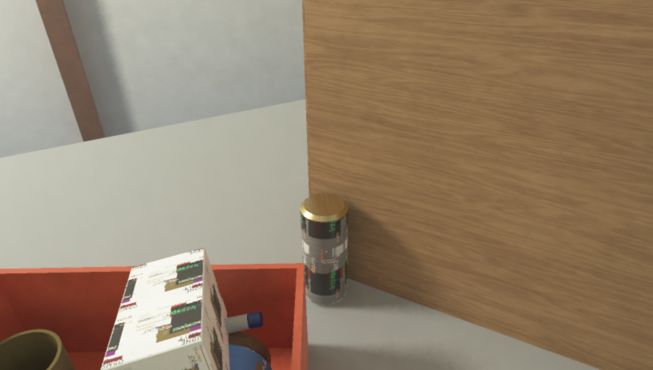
Distance of the can located at (324, 247) from the lens?
Options: 32.1 cm | 21.4 cm | 72.3 cm | 48.2 cm
48.2 cm
Give the 3D distance separating point (172, 118) and the can located at (324, 247).
Options: 135.4 cm | 226.7 cm | 80.9 cm
226.7 cm
At what distance from the camera does the box located at (170, 323) appear?
Options: 48.2 cm | 30.4 cm
30.4 cm
Given point (627, 279) and point (408, 287), return the one farther from the camera.
Options: point (627, 279) | point (408, 287)
point (408, 287)
Need the farther of point (416, 284) and point (320, 29) from the camera.
Options: point (320, 29) | point (416, 284)
point (416, 284)
